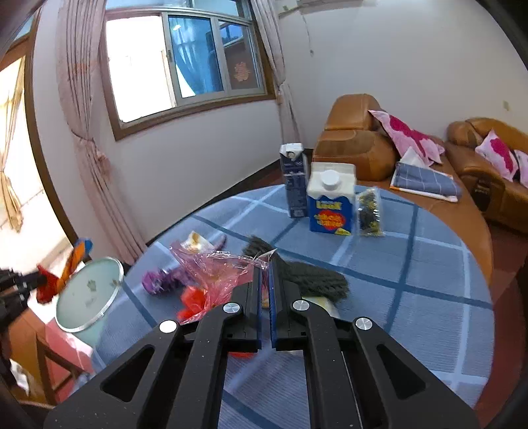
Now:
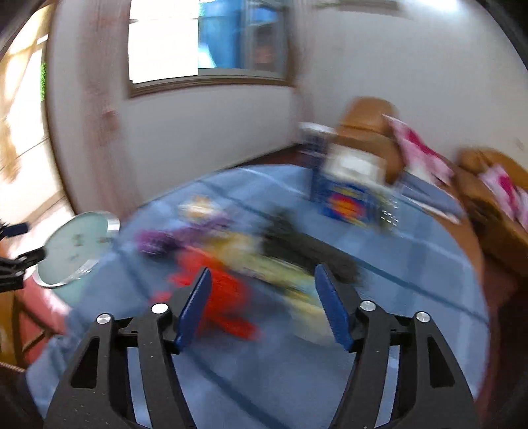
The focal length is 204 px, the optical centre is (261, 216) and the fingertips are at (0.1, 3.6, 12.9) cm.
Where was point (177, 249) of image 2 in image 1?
[179, 286]
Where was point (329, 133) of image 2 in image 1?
[299, 151]
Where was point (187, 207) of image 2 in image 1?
[183, 245]
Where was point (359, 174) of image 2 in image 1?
[334, 186]
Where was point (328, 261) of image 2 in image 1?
[309, 280]
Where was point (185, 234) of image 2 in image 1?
[184, 271]
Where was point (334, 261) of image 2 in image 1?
[314, 280]
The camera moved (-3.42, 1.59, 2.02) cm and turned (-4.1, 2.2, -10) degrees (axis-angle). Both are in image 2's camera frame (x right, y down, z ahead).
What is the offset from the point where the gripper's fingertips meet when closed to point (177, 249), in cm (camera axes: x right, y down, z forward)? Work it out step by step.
Same point in image 1: (179, 286)
Lens distortion: too large to triangulate
Depth by eye ≈ 23.5 cm
Right of the camera ≈ -10.3 cm
Down from the camera ≈ 4.0 cm
Offset = (right, down, depth) − fingertips = (-10.3, 4.0, 23.5) − (0.1, 3.6, 12.9) = (-10.4, 0.4, 10.6) cm
Would closing now pinch that exact spot? no
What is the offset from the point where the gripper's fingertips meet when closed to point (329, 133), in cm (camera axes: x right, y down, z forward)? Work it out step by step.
Same point in image 1: (299, 151)
Lens distortion: too large to triangulate
Depth by eye ≈ 29.9 cm
Right of the camera ≈ 11.2 cm
Down from the camera ≈ -13.5 cm
Offset = (right, down, depth) − fingertips = (11.2, -13.5, 29.9) − (0.1, 3.6, 12.9) = (11.1, -17.1, 17.0) cm
Would closing now pinch that exact spot? no
